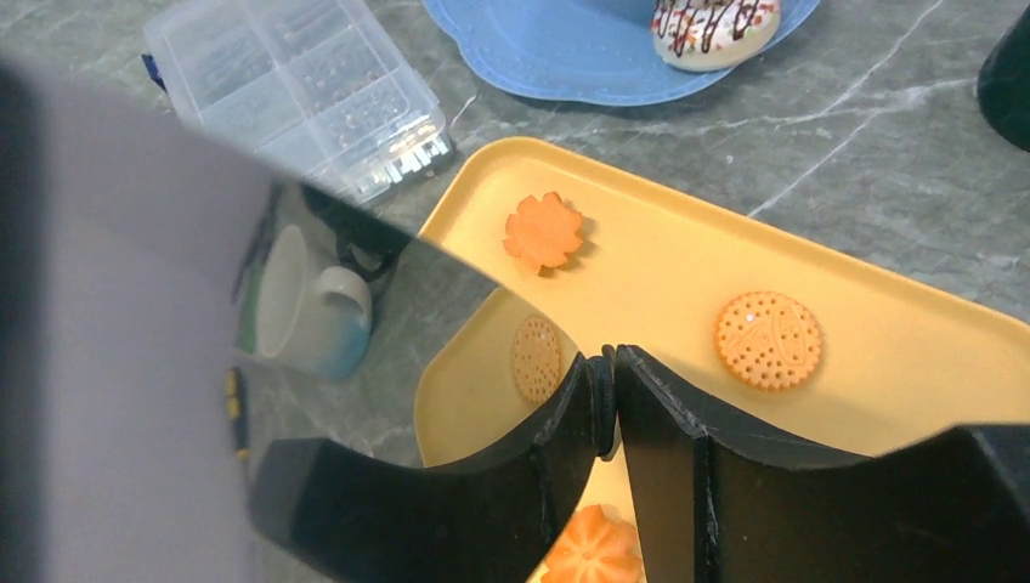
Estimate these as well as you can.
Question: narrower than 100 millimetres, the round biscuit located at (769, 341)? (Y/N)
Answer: Y

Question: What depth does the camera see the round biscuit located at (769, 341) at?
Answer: 24.6 centimetres

